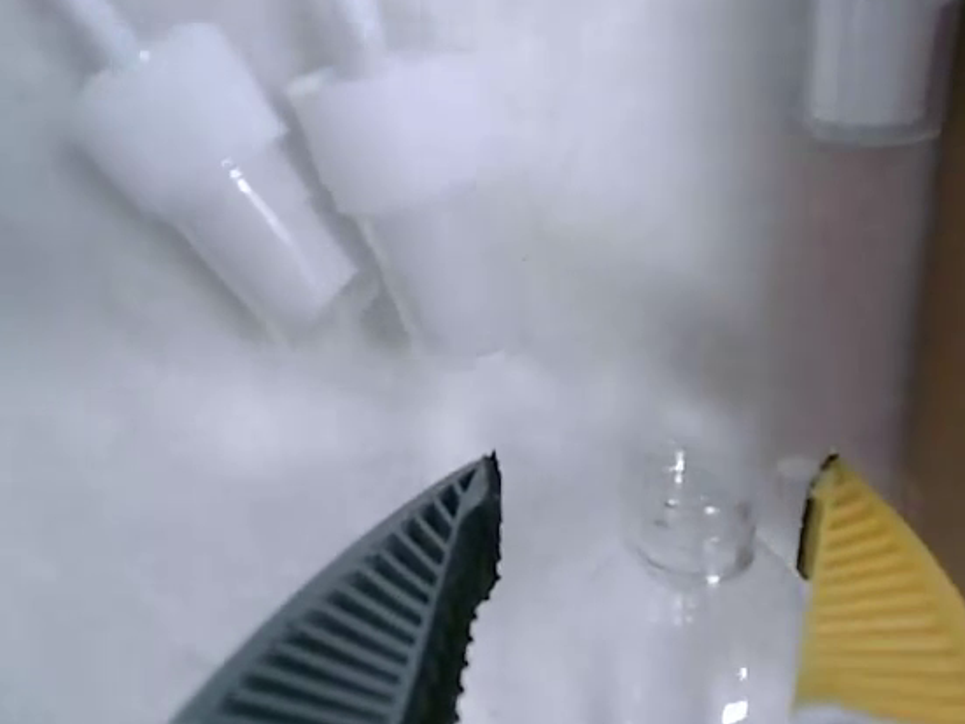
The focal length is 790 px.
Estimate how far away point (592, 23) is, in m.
0.11
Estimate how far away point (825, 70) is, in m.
0.11
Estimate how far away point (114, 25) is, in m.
0.11
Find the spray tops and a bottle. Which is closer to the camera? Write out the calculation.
Spray tops: pixel (212, 184), depth ~ 10.2 cm
Bottle: pixel (701, 642), depth ~ 16.2 cm
Depths: 10.2 < 16.2
Answer: spray tops
